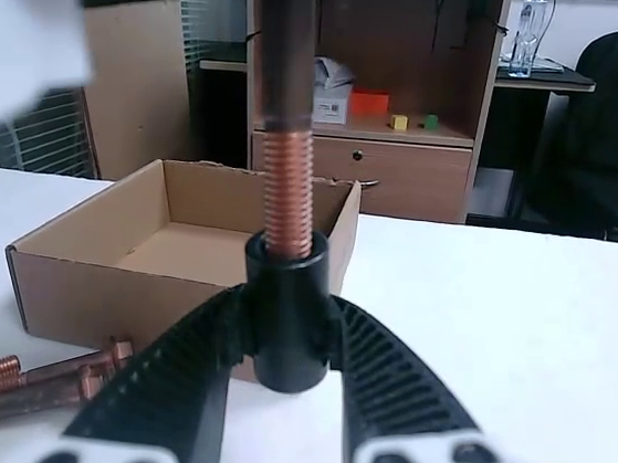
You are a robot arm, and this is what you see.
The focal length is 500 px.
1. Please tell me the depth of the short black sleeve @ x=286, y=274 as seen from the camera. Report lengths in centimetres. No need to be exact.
11cm
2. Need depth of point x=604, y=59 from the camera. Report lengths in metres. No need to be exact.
1.71m
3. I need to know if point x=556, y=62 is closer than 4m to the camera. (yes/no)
yes
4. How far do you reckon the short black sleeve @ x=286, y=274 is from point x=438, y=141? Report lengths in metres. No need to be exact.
1.11m
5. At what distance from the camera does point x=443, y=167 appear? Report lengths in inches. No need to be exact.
46in
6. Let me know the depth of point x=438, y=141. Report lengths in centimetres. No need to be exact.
115cm
